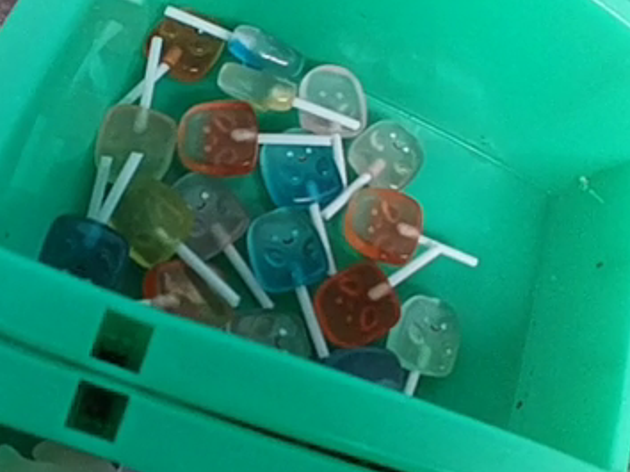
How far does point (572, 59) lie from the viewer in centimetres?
16.2

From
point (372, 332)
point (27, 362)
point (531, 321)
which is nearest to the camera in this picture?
point (27, 362)

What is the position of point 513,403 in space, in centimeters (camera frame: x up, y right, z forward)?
(-5.0, 6.3, 17.9)

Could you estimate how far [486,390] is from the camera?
0.177m

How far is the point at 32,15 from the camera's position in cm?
9.8

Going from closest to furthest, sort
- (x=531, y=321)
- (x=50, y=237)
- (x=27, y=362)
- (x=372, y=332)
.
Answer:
(x=27, y=362) < (x=50, y=237) < (x=372, y=332) < (x=531, y=321)

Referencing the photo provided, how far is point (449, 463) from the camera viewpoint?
0.337ft

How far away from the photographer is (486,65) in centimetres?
17.4

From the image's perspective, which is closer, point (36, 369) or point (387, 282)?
point (36, 369)

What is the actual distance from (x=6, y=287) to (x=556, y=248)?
167 millimetres

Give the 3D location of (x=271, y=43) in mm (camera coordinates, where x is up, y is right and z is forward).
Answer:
(57, -12, 177)

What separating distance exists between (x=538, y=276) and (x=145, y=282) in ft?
0.413

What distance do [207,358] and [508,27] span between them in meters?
0.126

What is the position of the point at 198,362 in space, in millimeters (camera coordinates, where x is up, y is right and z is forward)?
(-20, -18, 92)

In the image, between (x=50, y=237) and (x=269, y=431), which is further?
(x=50, y=237)

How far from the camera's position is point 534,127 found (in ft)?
0.612

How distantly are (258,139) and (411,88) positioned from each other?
2.13 inches

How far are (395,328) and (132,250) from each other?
0.072 metres

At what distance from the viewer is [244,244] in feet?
0.534

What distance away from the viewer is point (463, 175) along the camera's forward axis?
19.6 cm

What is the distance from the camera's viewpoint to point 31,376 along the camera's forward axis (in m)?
0.084

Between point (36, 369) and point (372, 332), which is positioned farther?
point (372, 332)

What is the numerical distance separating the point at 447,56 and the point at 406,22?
0.016 m
